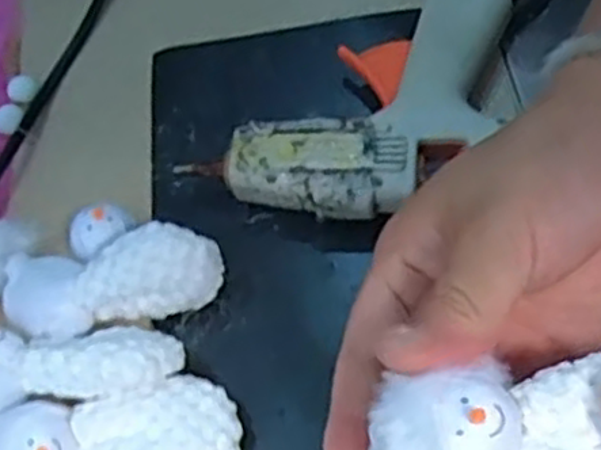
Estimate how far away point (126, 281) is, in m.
0.32
